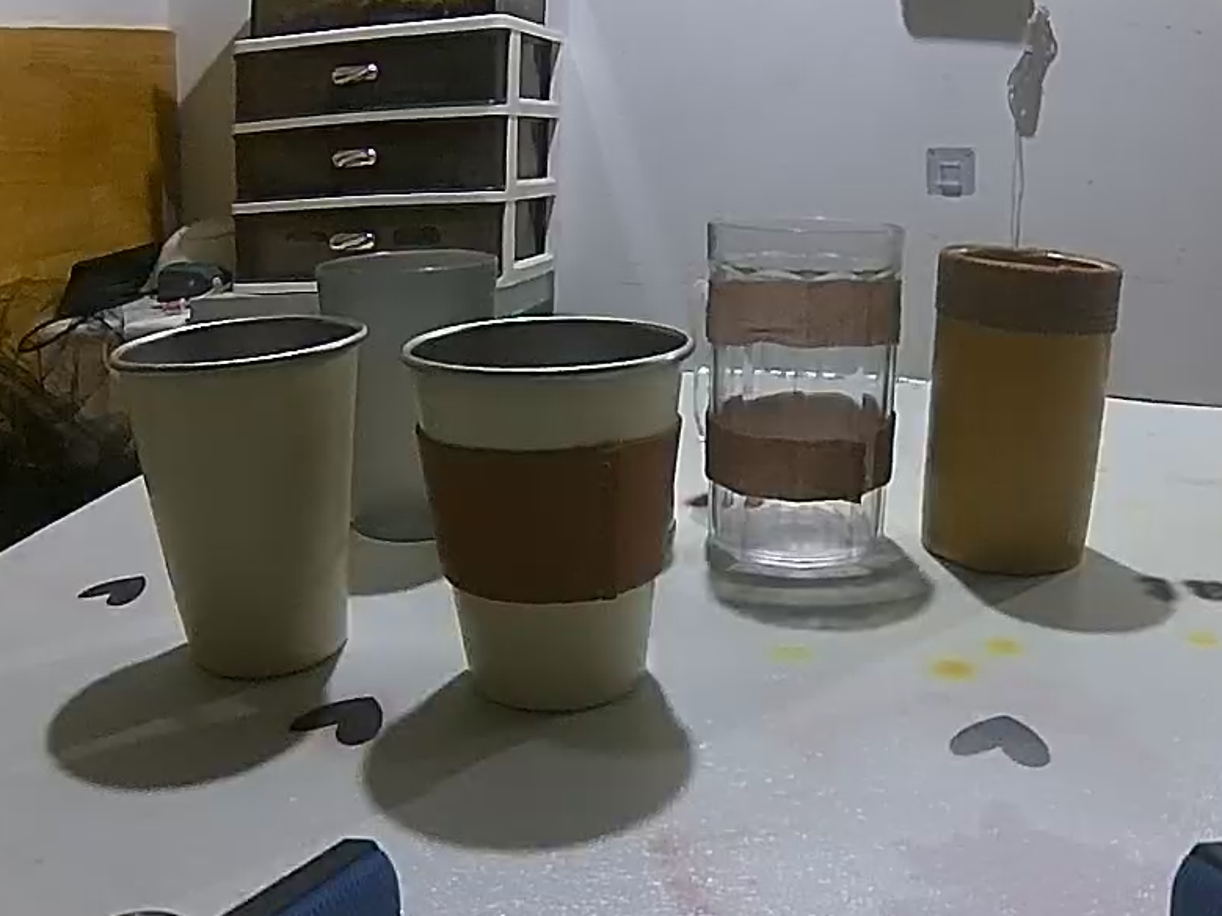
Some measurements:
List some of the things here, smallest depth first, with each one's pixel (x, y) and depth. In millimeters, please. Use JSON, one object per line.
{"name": "white cup with brown sleeve", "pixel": [549, 444], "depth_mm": 296}
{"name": "clear glass cup", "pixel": [802, 317], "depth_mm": 414}
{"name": "brown cylindrical cup", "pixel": [1023, 338], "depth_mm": 416}
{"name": "gray cup", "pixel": [399, 297], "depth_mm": 434}

